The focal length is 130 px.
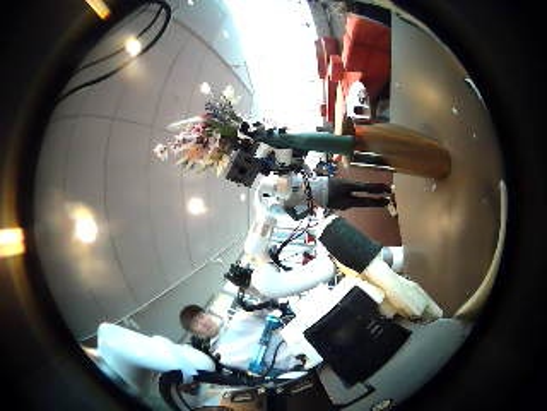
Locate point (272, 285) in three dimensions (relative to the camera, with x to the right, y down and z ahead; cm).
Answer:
(1.1, 26.1, 36.7)

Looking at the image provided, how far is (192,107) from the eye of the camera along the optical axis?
1.673 metres

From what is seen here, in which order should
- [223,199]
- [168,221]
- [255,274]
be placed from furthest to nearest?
[223,199] > [168,221] > [255,274]

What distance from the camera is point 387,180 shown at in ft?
4.330

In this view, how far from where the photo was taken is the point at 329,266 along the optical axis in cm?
36.6

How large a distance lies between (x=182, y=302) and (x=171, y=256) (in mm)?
888

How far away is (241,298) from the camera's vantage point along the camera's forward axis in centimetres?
73.5

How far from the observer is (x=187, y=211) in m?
1.833

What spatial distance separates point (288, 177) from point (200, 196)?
79.56 inches

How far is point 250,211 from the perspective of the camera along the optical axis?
3.857 metres

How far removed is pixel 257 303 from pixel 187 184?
1.903 metres

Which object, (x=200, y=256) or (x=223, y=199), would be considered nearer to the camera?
(x=200, y=256)

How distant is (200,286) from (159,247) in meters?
1.205

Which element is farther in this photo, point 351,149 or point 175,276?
point 175,276

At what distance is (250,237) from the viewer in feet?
1.603

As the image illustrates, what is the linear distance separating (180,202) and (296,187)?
167.7 centimetres

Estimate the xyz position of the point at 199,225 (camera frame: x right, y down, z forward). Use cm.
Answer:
(-122.5, 39.7, 207.6)

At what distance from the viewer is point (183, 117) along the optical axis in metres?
1.569

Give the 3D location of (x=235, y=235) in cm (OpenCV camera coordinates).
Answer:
(-86.0, 83.0, 314.6)

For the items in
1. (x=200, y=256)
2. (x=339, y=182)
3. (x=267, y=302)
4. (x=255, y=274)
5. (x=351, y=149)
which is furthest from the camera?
(x=200, y=256)

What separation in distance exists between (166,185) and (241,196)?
2.037 metres

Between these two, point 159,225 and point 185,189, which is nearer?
point 159,225

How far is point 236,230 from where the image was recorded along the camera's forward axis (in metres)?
3.224
